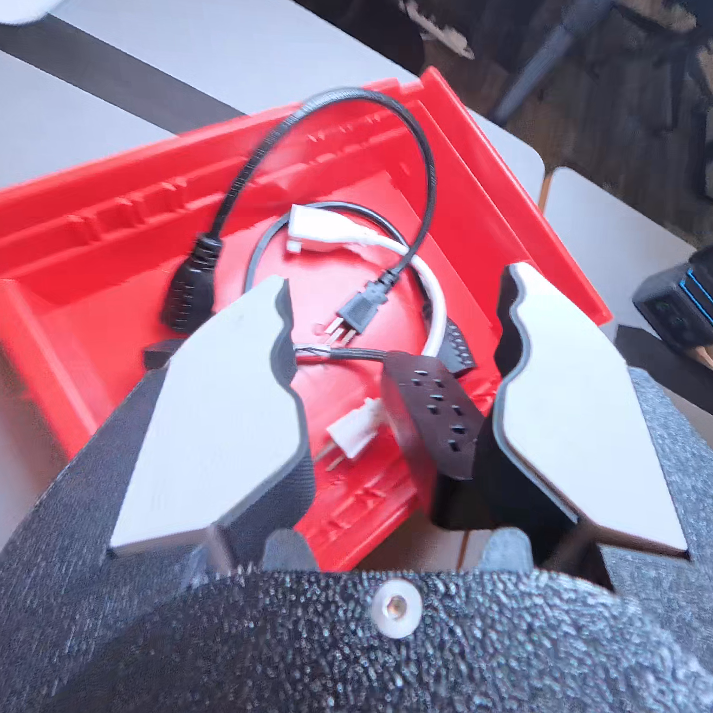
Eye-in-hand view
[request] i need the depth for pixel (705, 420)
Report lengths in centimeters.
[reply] 41.3
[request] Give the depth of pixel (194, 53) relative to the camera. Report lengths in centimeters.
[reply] 34.1
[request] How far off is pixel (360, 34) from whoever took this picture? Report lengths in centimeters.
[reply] 119.5
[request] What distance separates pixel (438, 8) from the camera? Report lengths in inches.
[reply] 53.9
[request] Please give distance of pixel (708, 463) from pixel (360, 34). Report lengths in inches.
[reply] 59.6
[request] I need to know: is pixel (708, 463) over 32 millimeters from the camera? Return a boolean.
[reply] True
